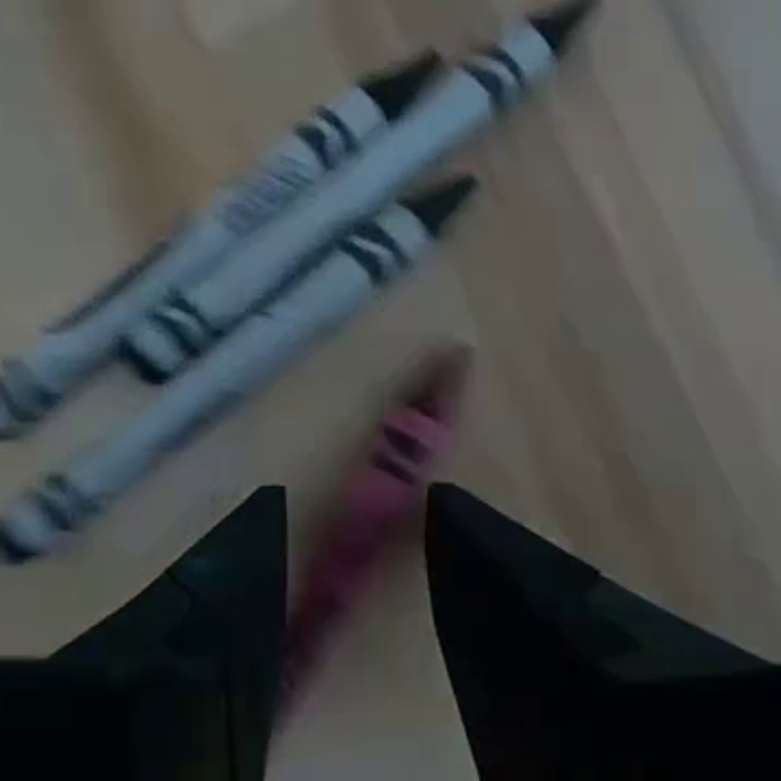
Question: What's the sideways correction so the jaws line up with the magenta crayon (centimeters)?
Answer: 0.5 cm right to line up with the magenta crayon.

